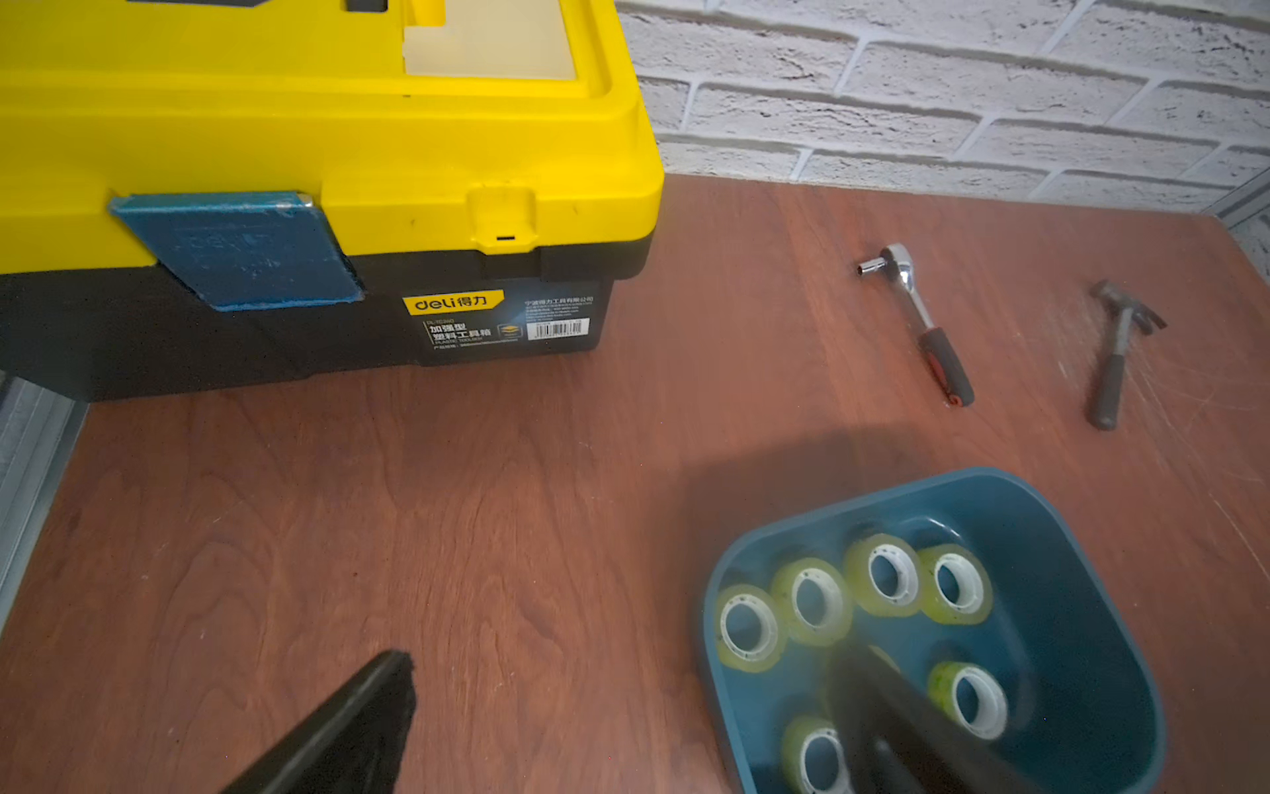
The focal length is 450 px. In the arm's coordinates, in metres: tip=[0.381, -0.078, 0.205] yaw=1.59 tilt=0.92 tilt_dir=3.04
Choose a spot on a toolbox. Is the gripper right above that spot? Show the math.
Toolbox: at (343, 137)
Where the gripper would land: (579, 643)
Offset right in the image ≈ -0.102 m
Offset up in the image ≈ 0.160 m
Image right, in the arm's axes = (cos(yaw), sin(yaw)) = (cos(1.59), sin(1.59)) = (-0.019, 1.000)
Image up, in the arm's axes = (-sin(yaw), cos(yaw)) = (-1.000, -0.019)
Move = offset right × image right + offset up × image up = -0.102 × (-0.019, 1.000) + 0.160 × (-1.000, -0.019) = (-0.158, -0.105) m
Target = tip + move = (0.381, -0.078) + (-0.158, -0.105) = (0.223, -0.183) m
Distance to move = √((-0.158)² + (-0.105)²) = 0.190 m
Lined up (within 0.02 m)? 0.190 ≥ 0.02, so no
